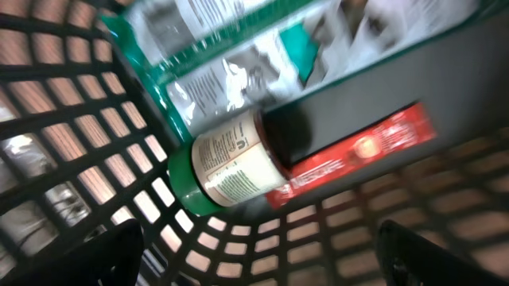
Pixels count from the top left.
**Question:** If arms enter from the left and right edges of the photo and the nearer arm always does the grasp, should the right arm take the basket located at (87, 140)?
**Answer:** No

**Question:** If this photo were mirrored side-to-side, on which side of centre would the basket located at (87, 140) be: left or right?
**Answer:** Right

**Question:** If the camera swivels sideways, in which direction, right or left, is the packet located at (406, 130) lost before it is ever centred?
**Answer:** Left

